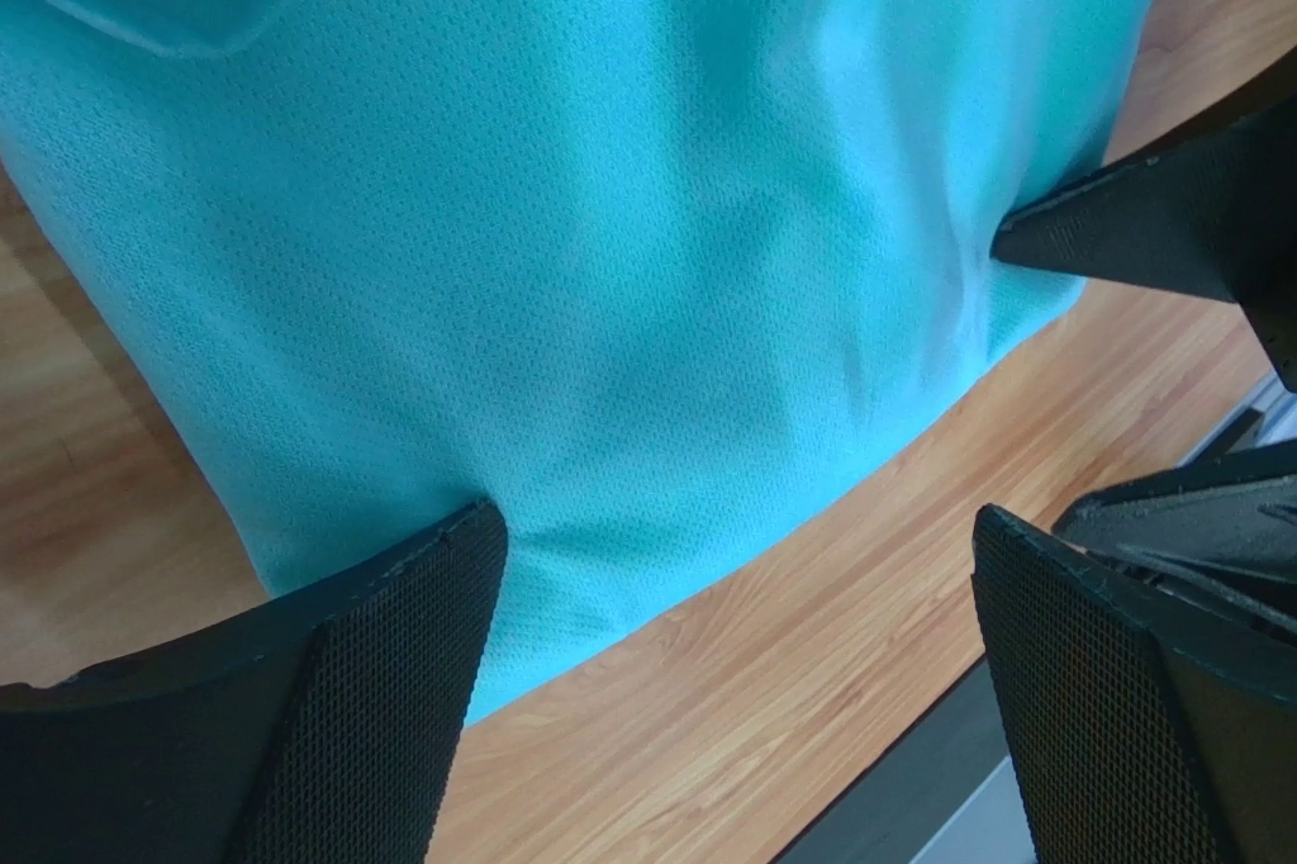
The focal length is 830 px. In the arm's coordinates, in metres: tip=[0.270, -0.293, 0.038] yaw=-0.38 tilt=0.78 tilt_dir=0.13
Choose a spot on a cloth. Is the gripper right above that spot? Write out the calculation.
Cloth: at (519, 223)
Spot straight below the gripper: (659, 470)
Gap right in the picture ≈ -0.022 m
Gap up in the picture ≈ 0.053 m
Picture right, in the arm's axes = (cos(yaw), sin(yaw)) = (cos(-0.38), sin(-0.38)) = (0.929, -0.371)
Picture up, in the arm's axes = (-sin(yaw), cos(yaw)) = (0.371, 0.929)
Move = gap right × picture right + gap up × picture up = -0.022 × (0.929, -0.371) + 0.053 × (0.371, 0.929) = (-0.001, 0.057) m
Target = tip + move = (0.270, -0.293) + (-0.001, 0.057) = (0.269, -0.236) m
Distance to move = √((-0.001)² + 0.057²) = 0.057 m
Lined up (within 0.02 m)? 0.057 ≥ 0.02, so no
